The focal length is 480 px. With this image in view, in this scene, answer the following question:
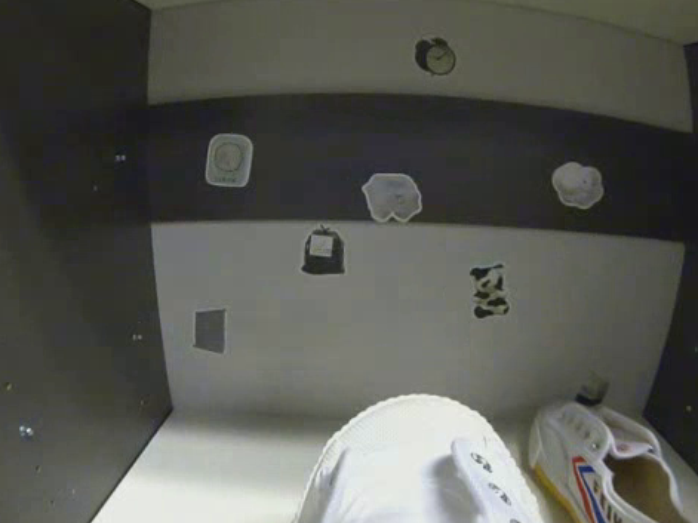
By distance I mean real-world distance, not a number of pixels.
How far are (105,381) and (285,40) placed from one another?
338 mm

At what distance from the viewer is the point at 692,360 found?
0.34 metres

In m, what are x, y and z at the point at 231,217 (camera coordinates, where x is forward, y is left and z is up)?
(0.388, 0.097, 0.044)

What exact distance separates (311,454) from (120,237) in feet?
0.86

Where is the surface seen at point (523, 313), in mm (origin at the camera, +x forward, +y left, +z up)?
(407, -159, -50)

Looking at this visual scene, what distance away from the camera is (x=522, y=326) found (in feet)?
1.34

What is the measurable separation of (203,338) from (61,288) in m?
0.18

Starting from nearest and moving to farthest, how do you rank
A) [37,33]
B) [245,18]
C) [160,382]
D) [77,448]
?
[37,33]
[77,448]
[245,18]
[160,382]

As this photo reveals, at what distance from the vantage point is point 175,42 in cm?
35.0

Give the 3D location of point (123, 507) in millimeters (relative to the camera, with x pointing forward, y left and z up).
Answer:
(281, 167, -208)

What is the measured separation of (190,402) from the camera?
43.5 centimetres

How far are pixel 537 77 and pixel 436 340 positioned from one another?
0.28 m

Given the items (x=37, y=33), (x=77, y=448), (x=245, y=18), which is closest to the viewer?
(x=37, y=33)

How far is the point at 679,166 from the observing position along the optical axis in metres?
0.37

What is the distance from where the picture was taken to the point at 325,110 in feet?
1.20

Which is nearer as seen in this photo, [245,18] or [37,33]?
[37,33]

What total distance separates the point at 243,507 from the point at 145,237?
26.6 centimetres

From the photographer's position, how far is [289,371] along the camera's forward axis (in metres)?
0.42

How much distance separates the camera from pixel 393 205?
1.263 feet

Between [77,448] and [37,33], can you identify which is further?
[77,448]

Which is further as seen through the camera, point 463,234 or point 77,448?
point 463,234

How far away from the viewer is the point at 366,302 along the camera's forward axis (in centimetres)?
40.7

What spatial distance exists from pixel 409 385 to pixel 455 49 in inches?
13.45
